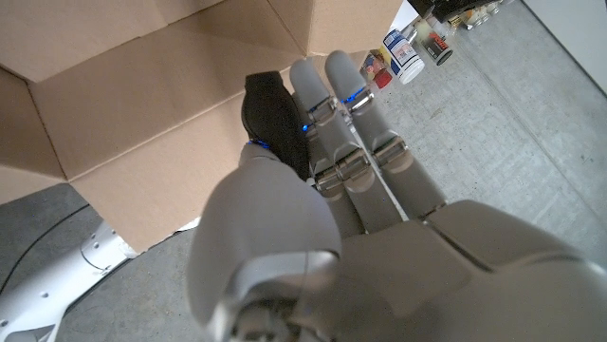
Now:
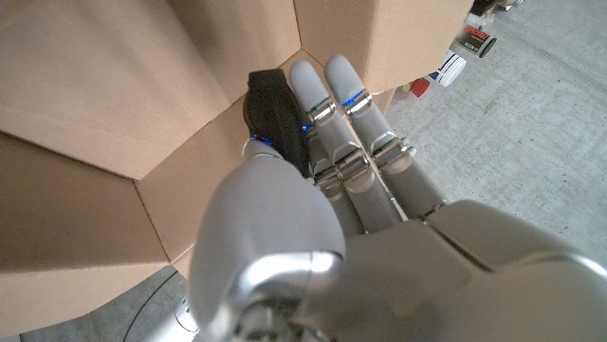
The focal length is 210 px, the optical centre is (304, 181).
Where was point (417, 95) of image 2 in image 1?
[379, 86]
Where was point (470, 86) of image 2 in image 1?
[425, 91]
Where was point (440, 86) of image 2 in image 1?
[400, 83]
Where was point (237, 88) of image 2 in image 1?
[176, 7]
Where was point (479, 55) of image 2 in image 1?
[436, 63]
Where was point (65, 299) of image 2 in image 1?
out of view
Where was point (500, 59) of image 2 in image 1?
[453, 73]
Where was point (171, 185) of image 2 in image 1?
[79, 97]
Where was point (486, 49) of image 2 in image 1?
[443, 59]
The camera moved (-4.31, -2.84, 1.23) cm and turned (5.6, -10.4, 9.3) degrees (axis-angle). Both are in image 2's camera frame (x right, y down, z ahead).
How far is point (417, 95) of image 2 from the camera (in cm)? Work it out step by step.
In image 1: (379, 86)
Lens distortion: small, but non-square pixels can throw off triangulation
Estimated depth: about 103.6 cm
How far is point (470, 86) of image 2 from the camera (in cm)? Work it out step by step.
In image 1: (425, 91)
Lens distortion: small, but non-square pixels can throw off triangulation
Estimated depth: about 108.5 cm
